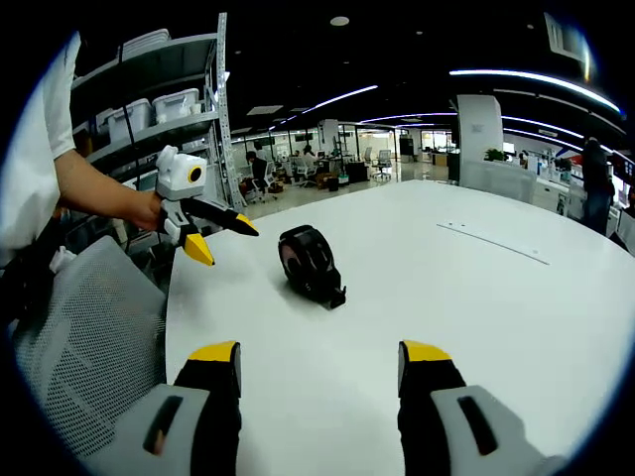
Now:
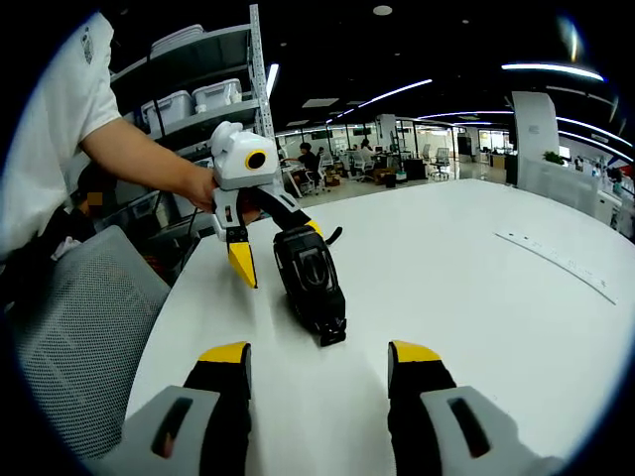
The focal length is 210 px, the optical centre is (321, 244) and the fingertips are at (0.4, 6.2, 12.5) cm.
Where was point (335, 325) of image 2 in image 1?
[337, 292]
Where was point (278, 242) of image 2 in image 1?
[287, 238]
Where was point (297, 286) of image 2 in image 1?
[309, 266]
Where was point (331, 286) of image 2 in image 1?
[331, 265]
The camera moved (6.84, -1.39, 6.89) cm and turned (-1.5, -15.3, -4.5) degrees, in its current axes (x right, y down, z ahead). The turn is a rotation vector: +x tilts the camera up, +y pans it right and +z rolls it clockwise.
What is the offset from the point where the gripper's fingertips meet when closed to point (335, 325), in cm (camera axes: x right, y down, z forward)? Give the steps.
Match in image 1: (337, 292)
Lens distortion: small
With the camera's turn undone = (337, 292) rotated by (1.5, 15.3, 4.5) degrees = (392, 292)
Disparity in x = 392 - 335 = 57 px
Pixels from centre = 392 - 321 = 71 px
Depth = (focal length × move right - pixels from centre × move ahead) / disparity = (210 × 6.84 - 71 × 6.89) / 57 = (1436.4 - 489.19) / 57 = 947.21 / 57 = 16.6 cm
Right of the camera ≈ 1.2 cm
Down from the camera ≈ 6.8 cm
From the fingertips = (right, down, depth) - fingertips = (1.2, 6.8, 16.6) - (0.4, 6.2, 12.5) = (0.8, 0.6, 4.1) cm
Between the fingers? no
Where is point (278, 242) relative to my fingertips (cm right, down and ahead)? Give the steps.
Match in image 1: (287, 238)
Lens distortion: small
With the camera's turn undone = (287, 238) rotated by (1.5, 15.3, 4.5) degrees = (344, 232)
Disparity in x = 344 - 278 = 66 px
Pixels from centre = 344 - 321 = 23 px
Depth = (focal length × move right - pixels from centre × move ahead) / disparity = (210 × 6.84 - 23 × 6.89) / 66 = (1436.4 - 158.47) / 66 = 1277.93 / 66 = 19.4 cm
Right of the camera = (x - centre x) × depth / focal length = (278 - 321) × 19.4 / 210 = -4.0 cm
Down from the camera = (y - centre y) × depth / focal length = (242 - 244) × 19.4 / 210 = -0.2 cm
From the fingertips = (right, down, depth) - fingertips = (-4.0, -0.2, 19.4) - (0.4, 6.2, 12.5) = (-4.4, -6.4, 6.9) cm
Between the fingers? no
